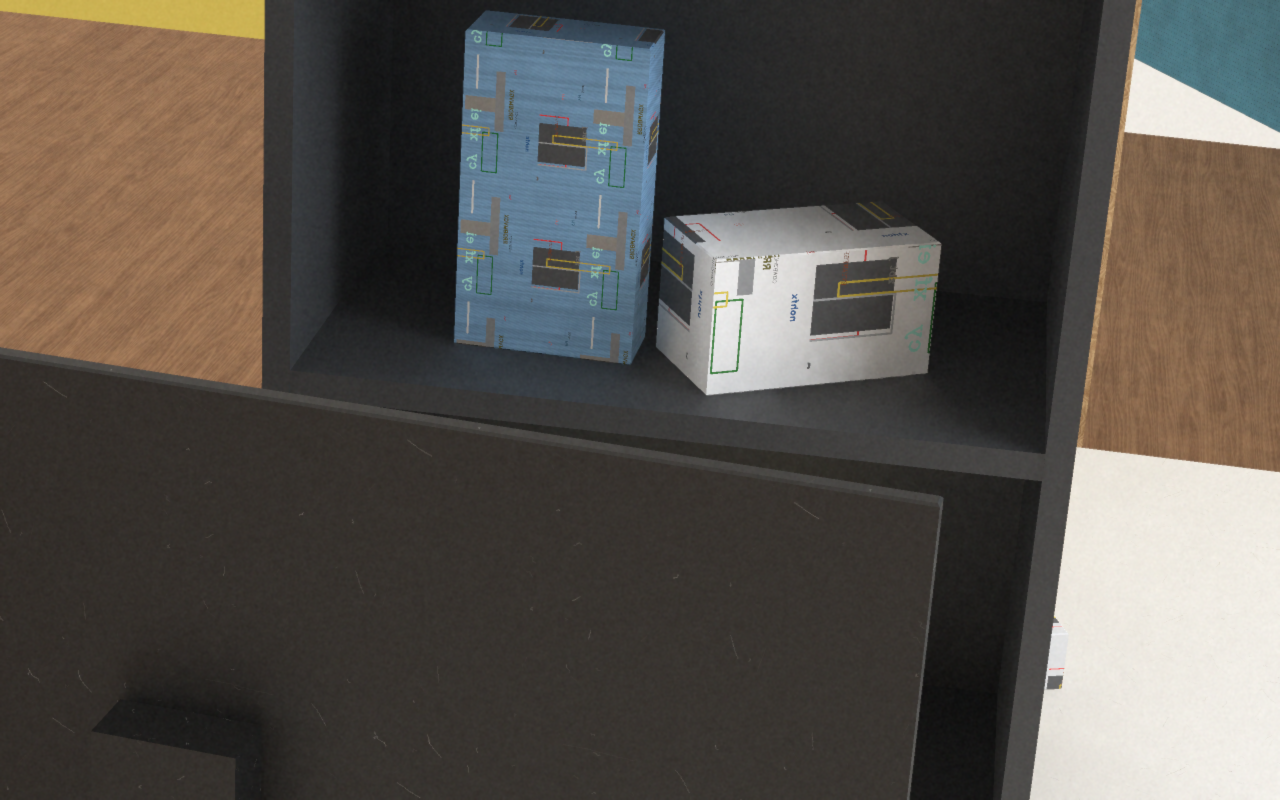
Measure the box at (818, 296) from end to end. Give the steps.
Physical size ≈ 14.0 cm
Edge pixels: (659, 308), (936, 288)
Size in the image = √((936 − 659)² + (308 − 288)²) = 278 px
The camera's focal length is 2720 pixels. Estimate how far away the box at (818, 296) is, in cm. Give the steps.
Depth = focal length × physical size ÷ size in the image = 2720 × 14.0 ÷ 278 = 137.0 cm
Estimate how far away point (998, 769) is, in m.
1.456
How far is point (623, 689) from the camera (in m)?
0.941
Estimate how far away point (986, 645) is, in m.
1.587
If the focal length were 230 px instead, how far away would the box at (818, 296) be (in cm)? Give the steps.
Depth = focal length × physical size ÷ size in the image = 230 × 14.0 ÷ 278 = 11.6 cm
